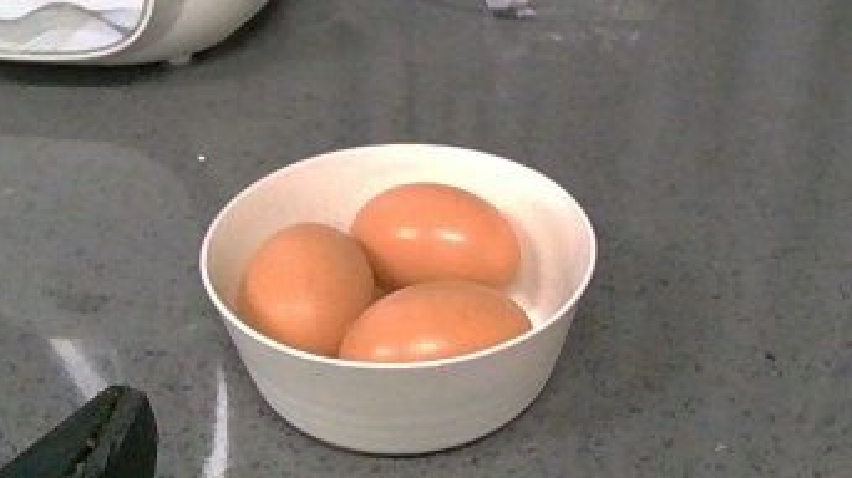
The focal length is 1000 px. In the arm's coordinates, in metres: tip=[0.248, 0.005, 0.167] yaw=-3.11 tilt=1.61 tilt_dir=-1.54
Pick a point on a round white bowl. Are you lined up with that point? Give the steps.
Round white bowl: at (409, 397)
Going straight down, the gripper lands: below the image
Offset right in the image ~ -0.023 m
Offset up in the image ~ 0.131 m
Image right, in the arm's axes = (cos(yaw), sin(yaw)) = (cos(-3.11), sin(-3.11)) = (-1.000, -0.032)
Image up, in the arm's axes = (-sin(yaw), cos(yaw)) = (0.032, -1.000)
Move = offset right * image right + offset up * image up = -0.023 * (-1.000, -0.032) + 0.131 * (0.032, -1.000) = (0.027, -0.130) m
New position = tip + move = (0.248, 0.005) + (0.027, -0.130) = (0.275, -0.125) m
Length of the move = sqrt(0.027**2 + (-0.130)**2) = 0.133 m
Lined up (within 0.02 m)? 0.133 >= 0.02, so no
